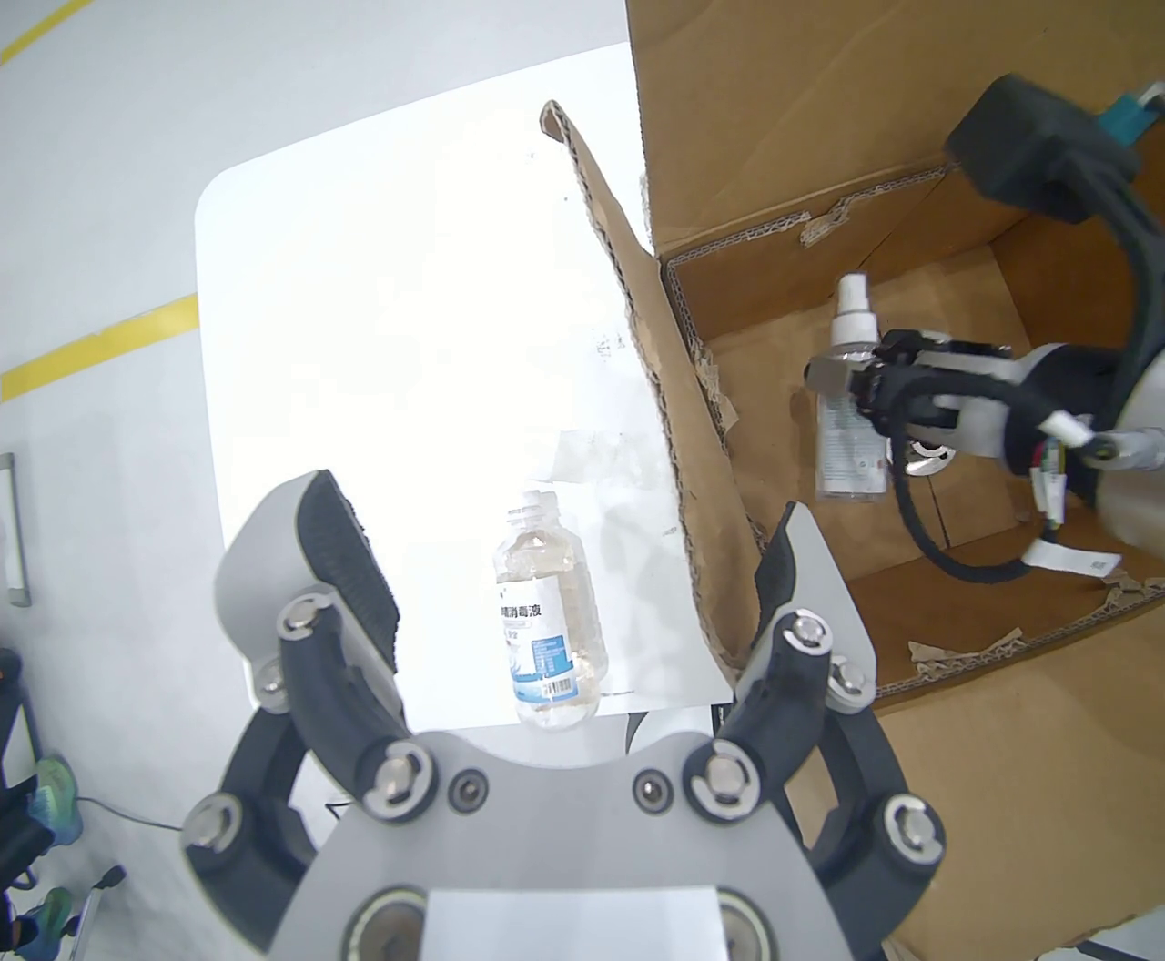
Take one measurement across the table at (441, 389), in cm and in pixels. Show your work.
True size ≈ 58.8 cm
Edge pixels: (396, 109), (496, 724)
Size in pixels = √((496 − 396)² + (724 − 109)²) = 623 px
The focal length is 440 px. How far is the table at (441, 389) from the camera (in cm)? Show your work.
Depth = focal length × true size / size in pixels = 440 × 58.8 / 623 = 41.5 cm
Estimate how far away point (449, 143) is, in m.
0.392
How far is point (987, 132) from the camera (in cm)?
14.4
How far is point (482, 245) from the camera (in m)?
0.389
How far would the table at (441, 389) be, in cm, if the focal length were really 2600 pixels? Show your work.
Depth = focal length × true size / size in pixels = 2600 × 58.8 / 623 = 245.4 cm
